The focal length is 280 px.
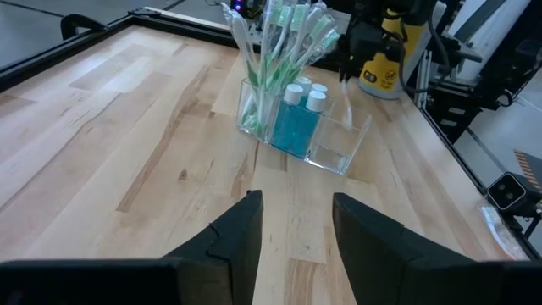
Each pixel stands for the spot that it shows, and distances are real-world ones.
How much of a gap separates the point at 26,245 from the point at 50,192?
6.6cm

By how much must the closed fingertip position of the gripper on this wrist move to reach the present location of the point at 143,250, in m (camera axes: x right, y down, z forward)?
(-0.143, 0.078, 0.170)

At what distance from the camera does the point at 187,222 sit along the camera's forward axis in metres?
0.31

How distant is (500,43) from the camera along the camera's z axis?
762 millimetres

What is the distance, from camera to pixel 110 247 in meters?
0.27

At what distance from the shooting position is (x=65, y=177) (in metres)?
0.33

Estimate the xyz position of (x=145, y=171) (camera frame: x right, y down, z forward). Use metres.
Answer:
(-0.167, 0.021, 0.357)

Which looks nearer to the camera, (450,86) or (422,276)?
(422,276)

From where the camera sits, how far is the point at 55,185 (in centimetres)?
31.7

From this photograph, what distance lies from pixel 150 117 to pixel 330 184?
0.30m

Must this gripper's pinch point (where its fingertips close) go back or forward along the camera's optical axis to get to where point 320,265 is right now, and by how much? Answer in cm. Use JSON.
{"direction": "forward", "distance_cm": 19.9}

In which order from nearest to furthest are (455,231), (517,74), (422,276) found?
(422,276), (455,231), (517,74)

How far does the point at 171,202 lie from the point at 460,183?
1.577ft

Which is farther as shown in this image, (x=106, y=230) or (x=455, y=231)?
(x=455, y=231)

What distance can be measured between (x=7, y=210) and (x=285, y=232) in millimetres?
299

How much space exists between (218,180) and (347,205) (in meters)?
0.29

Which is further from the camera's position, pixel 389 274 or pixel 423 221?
pixel 423 221

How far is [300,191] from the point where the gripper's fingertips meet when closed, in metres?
0.28

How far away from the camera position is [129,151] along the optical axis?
0.38 m

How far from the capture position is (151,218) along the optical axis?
309mm

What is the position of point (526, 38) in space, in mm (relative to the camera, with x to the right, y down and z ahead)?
(686, -316, 738)

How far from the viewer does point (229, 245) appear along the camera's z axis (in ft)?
0.21

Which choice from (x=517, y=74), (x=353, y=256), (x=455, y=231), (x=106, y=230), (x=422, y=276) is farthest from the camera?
(x=517, y=74)

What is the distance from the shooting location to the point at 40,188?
309 millimetres

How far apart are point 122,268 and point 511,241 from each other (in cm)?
52.9

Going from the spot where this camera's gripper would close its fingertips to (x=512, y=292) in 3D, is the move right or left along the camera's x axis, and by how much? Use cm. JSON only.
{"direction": "right", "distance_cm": 2.2}

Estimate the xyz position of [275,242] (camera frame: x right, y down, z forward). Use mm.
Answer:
(3, 102, 319)
